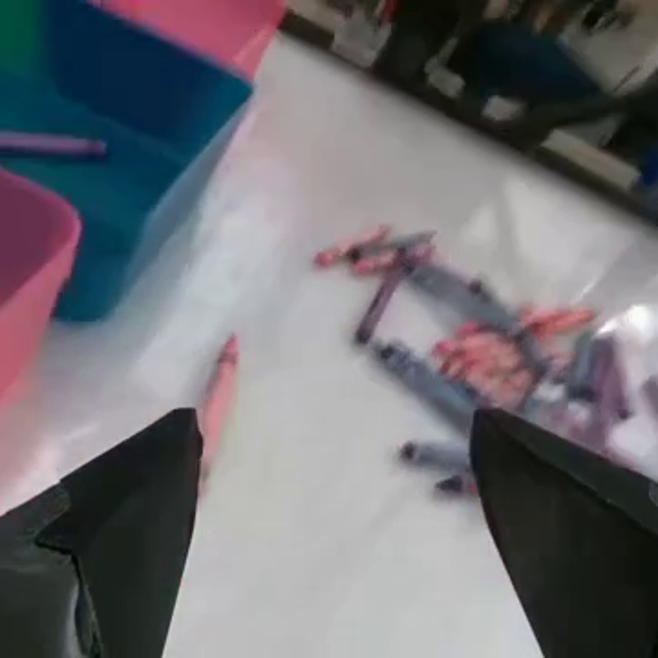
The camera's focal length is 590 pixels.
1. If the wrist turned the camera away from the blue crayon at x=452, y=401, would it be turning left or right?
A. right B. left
B.
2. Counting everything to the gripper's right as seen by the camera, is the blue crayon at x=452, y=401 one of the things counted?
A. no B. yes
B.
